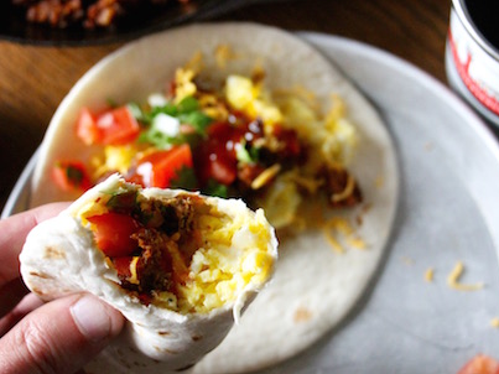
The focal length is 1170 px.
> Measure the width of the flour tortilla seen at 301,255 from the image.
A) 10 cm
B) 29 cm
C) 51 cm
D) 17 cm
D) 17 cm
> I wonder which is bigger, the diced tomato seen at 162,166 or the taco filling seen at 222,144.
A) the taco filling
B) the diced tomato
A) the taco filling
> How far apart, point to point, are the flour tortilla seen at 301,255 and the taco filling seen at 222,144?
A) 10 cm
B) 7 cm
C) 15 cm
B) 7 cm
